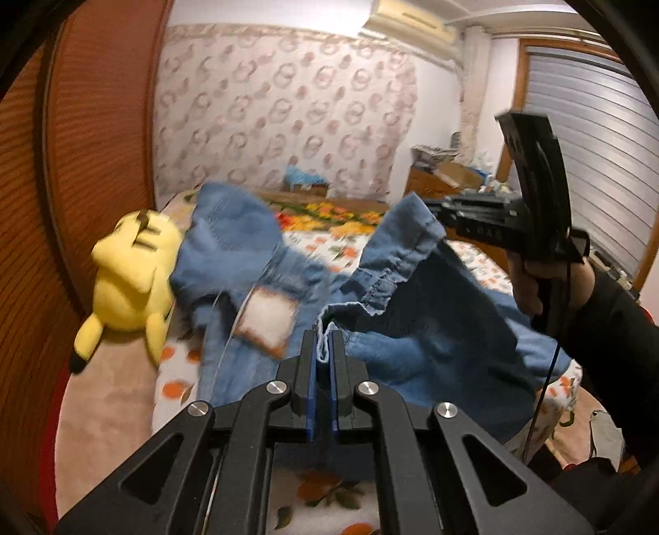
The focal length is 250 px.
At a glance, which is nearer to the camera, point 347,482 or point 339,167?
point 347,482

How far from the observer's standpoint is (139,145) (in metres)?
0.780

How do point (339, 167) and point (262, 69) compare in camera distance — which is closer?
point (262, 69)

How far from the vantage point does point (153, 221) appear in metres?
0.601

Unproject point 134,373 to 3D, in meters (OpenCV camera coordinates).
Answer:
(-0.394, 0.203, 0.400)

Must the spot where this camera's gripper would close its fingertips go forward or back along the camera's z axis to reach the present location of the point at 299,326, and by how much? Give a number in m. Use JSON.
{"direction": "forward", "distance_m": 0.108}

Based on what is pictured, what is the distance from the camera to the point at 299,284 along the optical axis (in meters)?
0.271

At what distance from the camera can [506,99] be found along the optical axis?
1.305 meters

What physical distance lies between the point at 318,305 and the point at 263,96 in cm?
197.3

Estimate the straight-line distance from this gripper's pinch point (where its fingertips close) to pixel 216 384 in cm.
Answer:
9.5

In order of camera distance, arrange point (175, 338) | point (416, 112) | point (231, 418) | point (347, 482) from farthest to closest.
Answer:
point (416, 112) > point (175, 338) > point (347, 482) > point (231, 418)

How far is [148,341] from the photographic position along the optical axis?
45.0cm

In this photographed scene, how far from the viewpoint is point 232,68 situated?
136.9cm

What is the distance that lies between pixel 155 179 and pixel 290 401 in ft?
7.642

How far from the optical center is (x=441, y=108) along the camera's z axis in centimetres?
184.1

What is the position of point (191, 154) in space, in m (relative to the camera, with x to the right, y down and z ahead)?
(-1.058, -0.975, 1.689)

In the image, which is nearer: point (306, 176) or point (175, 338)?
point (175, 338)

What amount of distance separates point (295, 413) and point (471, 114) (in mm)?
2460

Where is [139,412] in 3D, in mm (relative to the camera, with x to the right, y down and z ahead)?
(-345, 255, 338)

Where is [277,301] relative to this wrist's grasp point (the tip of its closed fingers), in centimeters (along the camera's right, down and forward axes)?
(-4.4, -1.0, 11.6)

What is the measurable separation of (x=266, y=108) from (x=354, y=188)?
1023 millimetres

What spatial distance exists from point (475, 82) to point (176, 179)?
2694 mm

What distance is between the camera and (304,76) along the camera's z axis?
1540 mm

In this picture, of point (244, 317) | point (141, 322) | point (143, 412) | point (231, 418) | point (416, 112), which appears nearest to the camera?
point (231, 418)

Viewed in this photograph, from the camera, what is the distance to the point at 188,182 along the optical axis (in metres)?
1.804

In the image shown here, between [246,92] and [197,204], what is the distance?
1774 millimetres

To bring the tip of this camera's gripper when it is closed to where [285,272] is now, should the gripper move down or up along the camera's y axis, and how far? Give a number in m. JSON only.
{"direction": "up", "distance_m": 0.040}
